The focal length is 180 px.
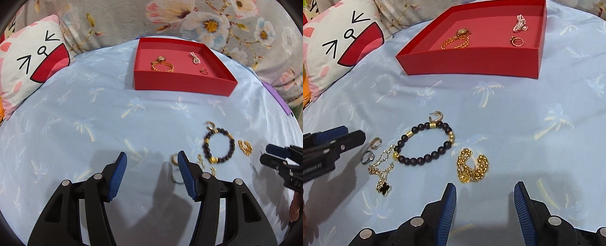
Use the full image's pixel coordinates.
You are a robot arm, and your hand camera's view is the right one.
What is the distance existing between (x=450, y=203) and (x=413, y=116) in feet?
0.492

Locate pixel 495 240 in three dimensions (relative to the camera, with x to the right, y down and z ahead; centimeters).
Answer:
(2.7, 8.5, 10.6)

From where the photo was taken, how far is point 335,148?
0.506 ft

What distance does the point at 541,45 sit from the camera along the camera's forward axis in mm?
211

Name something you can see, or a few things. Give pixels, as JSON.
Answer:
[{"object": "small ring", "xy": [516, 41]}, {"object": "hoop earring", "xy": [437, 117]}, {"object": "clover necklace", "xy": [382, 172]}, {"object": "gold chain", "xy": [472, 165]}, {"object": "black bead bracelet", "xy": [424, 142]}, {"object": "gold bracelet", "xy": [456, 43]}]

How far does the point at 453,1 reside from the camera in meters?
0.455

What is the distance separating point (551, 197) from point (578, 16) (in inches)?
15.60

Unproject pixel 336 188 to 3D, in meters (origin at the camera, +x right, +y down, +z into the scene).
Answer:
(-0.162, 0.079, 0.187)

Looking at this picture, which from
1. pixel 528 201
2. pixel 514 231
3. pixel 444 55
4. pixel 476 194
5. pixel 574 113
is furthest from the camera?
pixel 444 55

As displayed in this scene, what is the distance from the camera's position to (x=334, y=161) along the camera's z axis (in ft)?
0.501

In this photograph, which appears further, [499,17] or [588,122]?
[499,17]

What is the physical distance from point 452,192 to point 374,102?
248 millimetres

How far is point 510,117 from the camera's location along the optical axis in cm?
18.4

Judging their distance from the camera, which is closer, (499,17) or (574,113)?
(574,113)

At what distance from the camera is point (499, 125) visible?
18.1cm

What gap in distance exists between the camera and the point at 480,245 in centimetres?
10.6

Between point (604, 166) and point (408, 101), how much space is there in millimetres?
261

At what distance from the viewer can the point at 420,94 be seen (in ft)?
0.871
